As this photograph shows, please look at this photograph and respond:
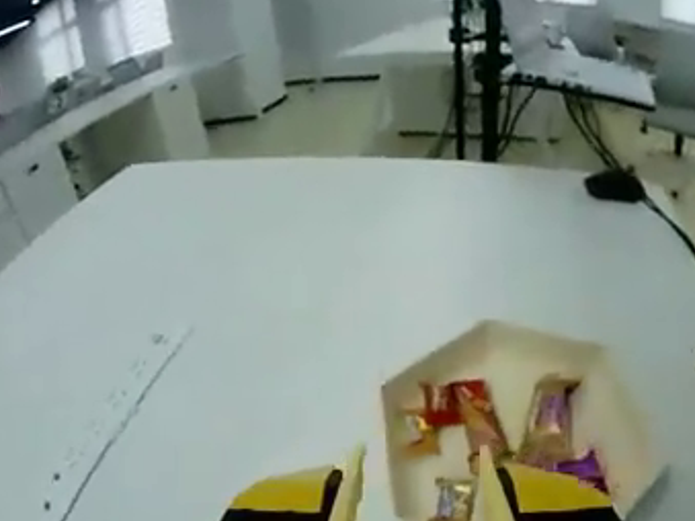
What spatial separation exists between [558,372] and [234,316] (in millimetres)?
337

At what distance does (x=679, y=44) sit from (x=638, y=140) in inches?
35.55

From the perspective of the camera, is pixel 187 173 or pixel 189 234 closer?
pixel 189 234

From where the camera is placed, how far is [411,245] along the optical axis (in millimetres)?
528

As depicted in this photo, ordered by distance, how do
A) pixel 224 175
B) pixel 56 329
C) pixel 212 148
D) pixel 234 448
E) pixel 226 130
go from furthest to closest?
pixel 226 130 > pixel 212 148 > pixel 224 175 > pixel 56 329 > pixel 234 448

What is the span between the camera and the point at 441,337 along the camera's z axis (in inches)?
15.55

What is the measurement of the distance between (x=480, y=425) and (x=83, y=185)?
3.70 m

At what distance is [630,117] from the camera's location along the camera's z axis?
9.616ft

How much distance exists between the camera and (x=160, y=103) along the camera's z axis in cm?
262.5

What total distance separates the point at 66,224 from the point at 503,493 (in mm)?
999

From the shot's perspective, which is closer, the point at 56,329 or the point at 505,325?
the point at 505,325

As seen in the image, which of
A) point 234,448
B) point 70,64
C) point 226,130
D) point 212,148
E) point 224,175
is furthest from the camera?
point 70,64

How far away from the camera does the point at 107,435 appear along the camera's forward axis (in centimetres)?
35.4

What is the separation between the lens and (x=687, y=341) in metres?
0.32

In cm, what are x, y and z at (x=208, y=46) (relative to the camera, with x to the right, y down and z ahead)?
(-145.9, -213.2, 382.1)

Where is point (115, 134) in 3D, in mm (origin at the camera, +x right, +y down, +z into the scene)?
(-1727, -927, 2768)

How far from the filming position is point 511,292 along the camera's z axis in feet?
1.40

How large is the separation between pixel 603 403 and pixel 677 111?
2.53m

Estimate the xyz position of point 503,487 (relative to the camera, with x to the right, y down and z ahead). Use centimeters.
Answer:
(3.5, 5.2, 8.5)

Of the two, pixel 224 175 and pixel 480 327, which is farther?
pixel 224 175

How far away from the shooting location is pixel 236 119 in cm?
412.2

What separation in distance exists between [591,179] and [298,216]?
1.456ft

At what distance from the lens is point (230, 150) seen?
11.068 ft
